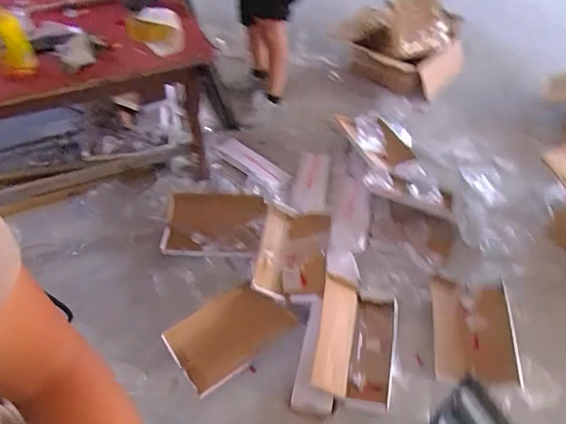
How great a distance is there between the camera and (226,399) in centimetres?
140.0

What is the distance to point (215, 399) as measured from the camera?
1.404 meters

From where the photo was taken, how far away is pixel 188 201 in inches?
78.89

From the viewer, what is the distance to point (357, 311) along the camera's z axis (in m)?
1.529

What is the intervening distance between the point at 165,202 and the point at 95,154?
51.1 centimetres

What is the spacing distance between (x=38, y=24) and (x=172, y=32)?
0.443 meters

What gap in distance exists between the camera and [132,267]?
5.813 ft

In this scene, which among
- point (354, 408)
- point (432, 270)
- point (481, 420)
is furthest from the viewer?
point (432, 270)

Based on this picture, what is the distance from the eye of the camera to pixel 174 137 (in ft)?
7.297

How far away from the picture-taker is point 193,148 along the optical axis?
2113 mm

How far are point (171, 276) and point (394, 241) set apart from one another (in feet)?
3.023

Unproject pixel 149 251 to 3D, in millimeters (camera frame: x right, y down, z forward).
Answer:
(-565, 165, 1848)

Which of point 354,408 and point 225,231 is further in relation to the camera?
point 225,231

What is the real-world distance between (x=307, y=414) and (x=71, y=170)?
1623 millimetres

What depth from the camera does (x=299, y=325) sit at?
1.511 metres

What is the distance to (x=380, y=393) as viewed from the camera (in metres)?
1.374

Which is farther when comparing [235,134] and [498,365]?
[235,134]

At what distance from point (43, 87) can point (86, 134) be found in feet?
3.699

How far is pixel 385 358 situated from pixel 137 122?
5.523 feet

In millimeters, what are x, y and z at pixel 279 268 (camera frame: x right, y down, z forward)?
(-12, 217, 1667)

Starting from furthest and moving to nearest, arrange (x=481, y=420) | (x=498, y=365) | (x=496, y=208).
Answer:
(x=496, y=208) > (x=498, y=365) > (x=481, y=420)

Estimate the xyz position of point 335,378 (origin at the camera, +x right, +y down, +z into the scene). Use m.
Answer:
(0.167, 0.535, 1.400)

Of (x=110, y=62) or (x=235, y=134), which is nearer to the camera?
(x=110, y=62)
